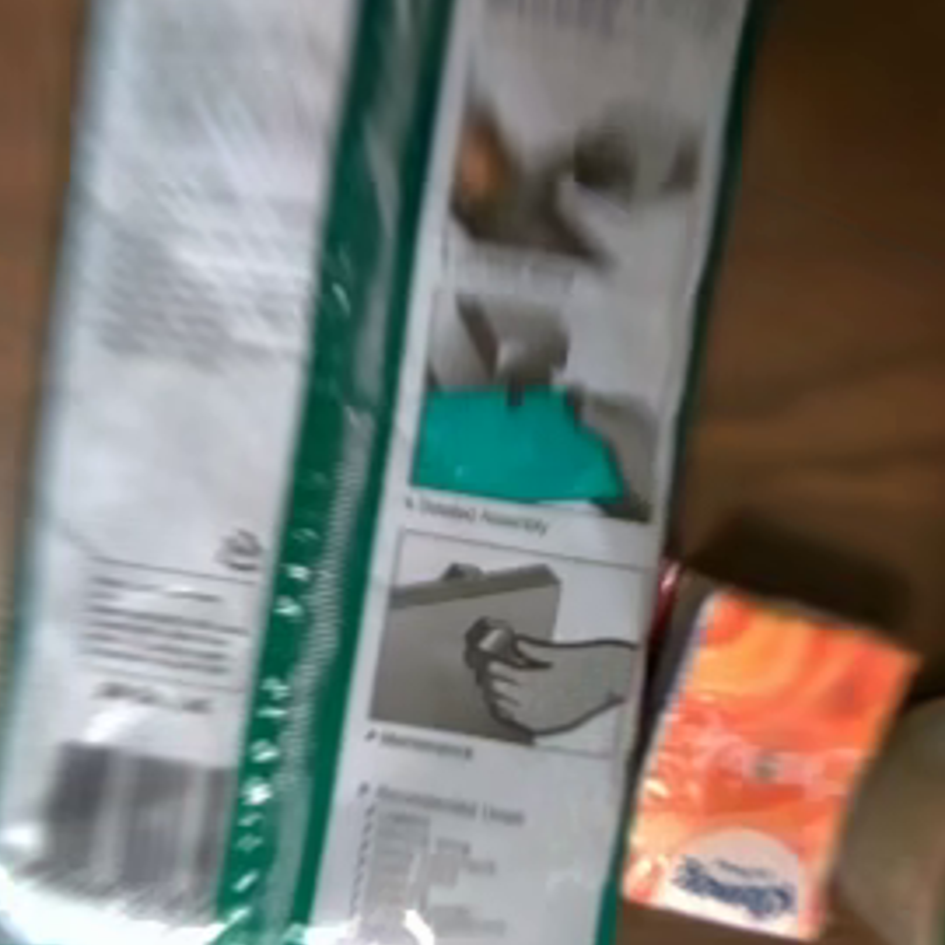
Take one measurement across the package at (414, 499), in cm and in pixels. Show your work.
Real span ≈ 12.7 cm
Edge pixels: (41, 446), (658, 535)
Span in the image = √((658 − 41)² + (535 − 446)²) = 623 px
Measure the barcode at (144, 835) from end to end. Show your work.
Real span ≈ 3.7 cm
Edge pixels: (48, 816), (223, 851)
Span in the image = √((223 − 48)² + (851 − 816)²) = 178 px
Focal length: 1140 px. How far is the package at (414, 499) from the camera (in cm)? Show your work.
Distance = focal length × real span / span in the image = 1140 × 12.7 / 623 = 23.2 cm
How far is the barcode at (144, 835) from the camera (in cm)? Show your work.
Distance = focal length × real span / span in the image = 1140 × 3.7 / 178 = 23.7 cm
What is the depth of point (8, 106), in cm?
23.7
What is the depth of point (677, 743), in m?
0.248
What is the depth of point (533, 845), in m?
0.232
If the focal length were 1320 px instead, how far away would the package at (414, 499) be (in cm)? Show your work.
Distance = focal length × real span / span in the image = 1320 × 12.7 / 623 = 26.9 cm
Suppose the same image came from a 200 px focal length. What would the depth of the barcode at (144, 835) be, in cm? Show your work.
Distance = focal length × real span / span in the image = 200 × 3.7 / 178 = 4.2 cm
